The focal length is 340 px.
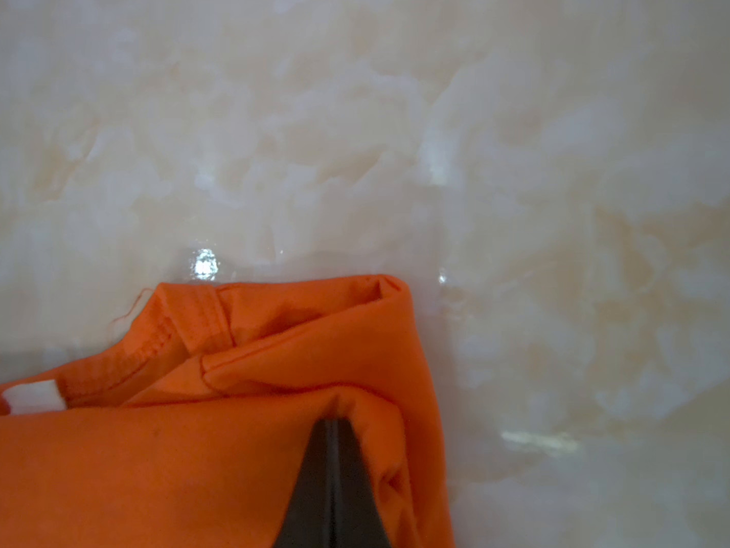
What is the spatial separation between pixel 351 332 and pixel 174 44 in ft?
0.387

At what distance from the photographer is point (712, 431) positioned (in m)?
0.100

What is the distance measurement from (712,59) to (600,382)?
8.6cm

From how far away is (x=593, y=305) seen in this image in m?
0.103

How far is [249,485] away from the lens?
100 mm

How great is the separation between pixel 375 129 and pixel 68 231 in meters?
0.124

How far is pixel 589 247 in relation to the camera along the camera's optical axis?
0.336 ft

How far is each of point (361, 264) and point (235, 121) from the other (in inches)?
2.55

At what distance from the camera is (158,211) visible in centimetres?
11.9

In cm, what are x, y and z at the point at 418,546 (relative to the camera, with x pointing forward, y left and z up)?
(9.8, -1.4, -6.7)

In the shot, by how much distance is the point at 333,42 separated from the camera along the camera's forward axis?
0.361ft

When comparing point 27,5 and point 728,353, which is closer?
point 728,353

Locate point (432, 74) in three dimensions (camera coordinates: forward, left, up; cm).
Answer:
(10.6, -2.1, 5.8)

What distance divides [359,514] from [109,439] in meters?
0.090

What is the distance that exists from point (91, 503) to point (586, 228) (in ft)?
0.574

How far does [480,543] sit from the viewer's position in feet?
0.355

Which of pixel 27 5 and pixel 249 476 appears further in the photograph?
pixel 27 5

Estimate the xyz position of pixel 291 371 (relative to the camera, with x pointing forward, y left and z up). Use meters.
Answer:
(0.095, 0.021, -0.025)

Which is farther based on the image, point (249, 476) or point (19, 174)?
point (19, 174)

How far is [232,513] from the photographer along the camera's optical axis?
0.103 m

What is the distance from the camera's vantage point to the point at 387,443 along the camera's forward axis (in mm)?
90
